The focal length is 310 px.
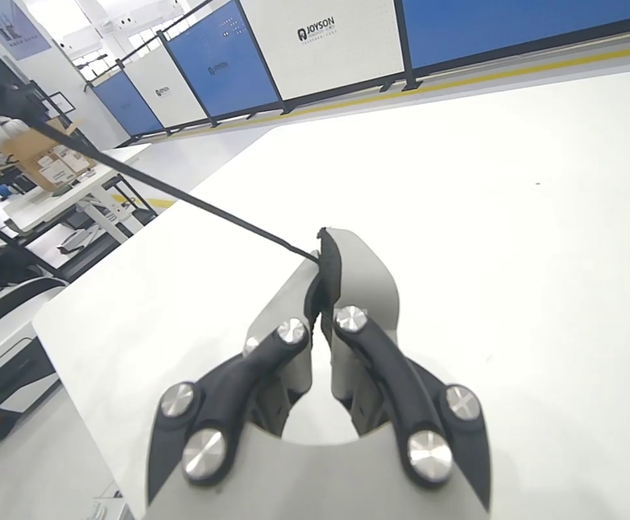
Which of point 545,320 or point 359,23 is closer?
point 545,320

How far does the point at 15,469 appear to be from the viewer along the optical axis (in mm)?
1186

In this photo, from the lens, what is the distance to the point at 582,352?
6.30 inches

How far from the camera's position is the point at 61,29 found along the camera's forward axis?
15.092ft

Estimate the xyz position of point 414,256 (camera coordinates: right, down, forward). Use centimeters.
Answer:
(9.2, -0.4, 25.6)

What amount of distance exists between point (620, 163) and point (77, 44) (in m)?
6.816

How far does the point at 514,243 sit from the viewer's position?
0.741 ft

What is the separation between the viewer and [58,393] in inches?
54.30

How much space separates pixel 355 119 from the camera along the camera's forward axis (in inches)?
21.11

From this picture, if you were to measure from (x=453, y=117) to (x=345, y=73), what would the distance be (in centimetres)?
256.2

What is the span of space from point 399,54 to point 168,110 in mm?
3394

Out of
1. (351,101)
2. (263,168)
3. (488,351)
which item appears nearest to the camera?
(488,351)

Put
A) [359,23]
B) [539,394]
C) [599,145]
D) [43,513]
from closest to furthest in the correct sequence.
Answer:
[539,394], [599,145], [43,513], [359,23]

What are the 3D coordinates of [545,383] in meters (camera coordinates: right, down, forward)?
(0.130, 0.069, 0.157)

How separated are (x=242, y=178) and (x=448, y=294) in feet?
1.422

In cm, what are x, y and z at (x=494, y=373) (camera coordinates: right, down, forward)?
(10.9, 6.8, 17.1)

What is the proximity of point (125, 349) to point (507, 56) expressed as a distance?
258.9 centimetres

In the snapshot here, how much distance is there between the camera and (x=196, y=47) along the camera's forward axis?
10.209 feet

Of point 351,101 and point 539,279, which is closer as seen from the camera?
point 539,279

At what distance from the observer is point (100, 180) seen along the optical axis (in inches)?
52.45

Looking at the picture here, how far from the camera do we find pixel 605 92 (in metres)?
0.307

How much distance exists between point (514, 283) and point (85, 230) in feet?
9.079

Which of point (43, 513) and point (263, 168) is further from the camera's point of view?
point (43, 513)
